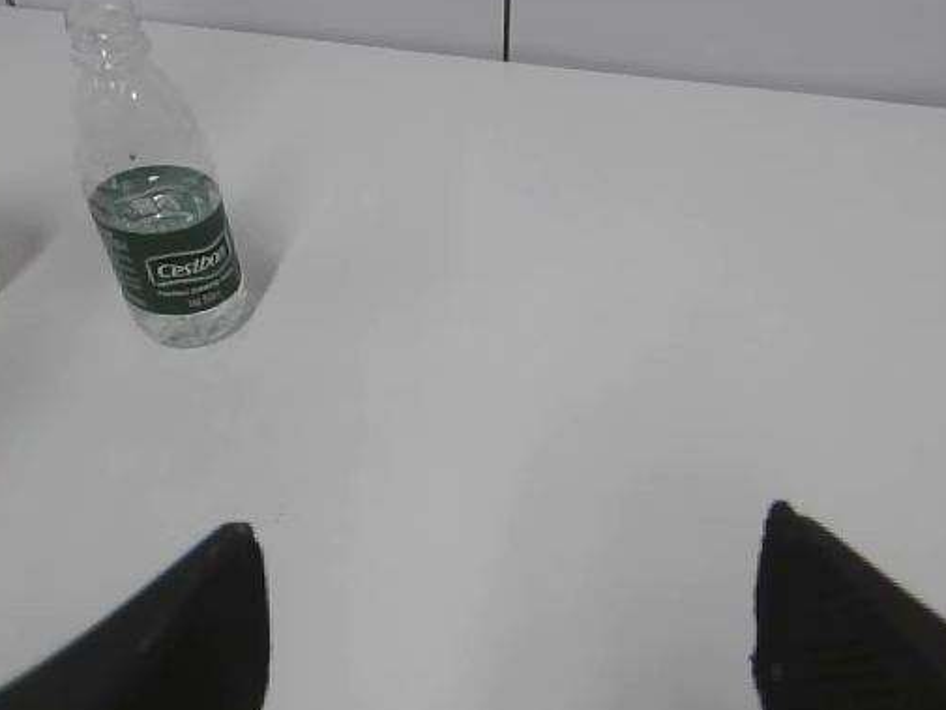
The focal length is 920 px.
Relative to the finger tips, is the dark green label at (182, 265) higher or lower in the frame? higher
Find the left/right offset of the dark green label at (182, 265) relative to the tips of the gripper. left by 0.157 meters
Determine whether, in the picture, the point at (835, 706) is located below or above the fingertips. below
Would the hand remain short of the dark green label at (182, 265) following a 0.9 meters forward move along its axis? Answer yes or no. no
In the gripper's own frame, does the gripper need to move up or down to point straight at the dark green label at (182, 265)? down
